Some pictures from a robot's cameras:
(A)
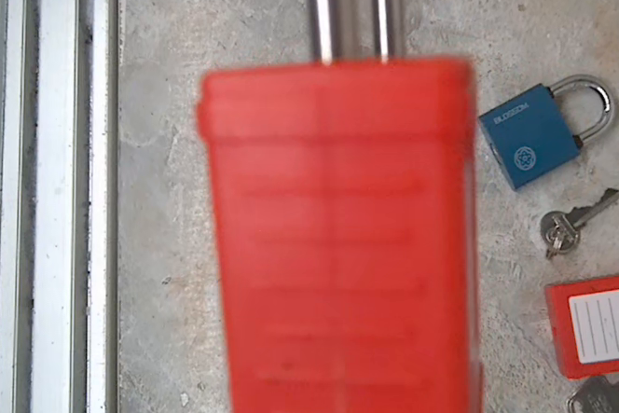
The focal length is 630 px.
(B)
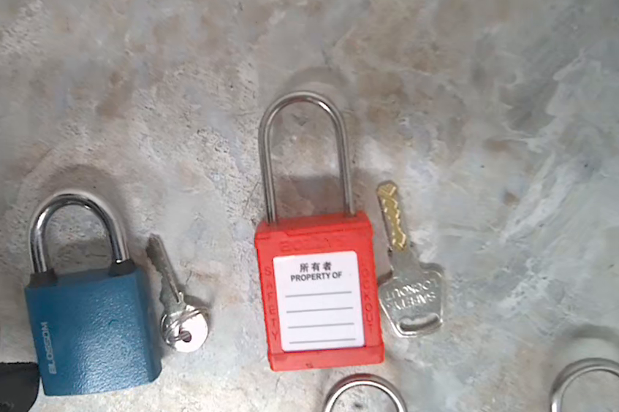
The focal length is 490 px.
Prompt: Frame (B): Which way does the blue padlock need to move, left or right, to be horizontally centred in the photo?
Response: right

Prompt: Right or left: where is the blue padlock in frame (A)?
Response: right

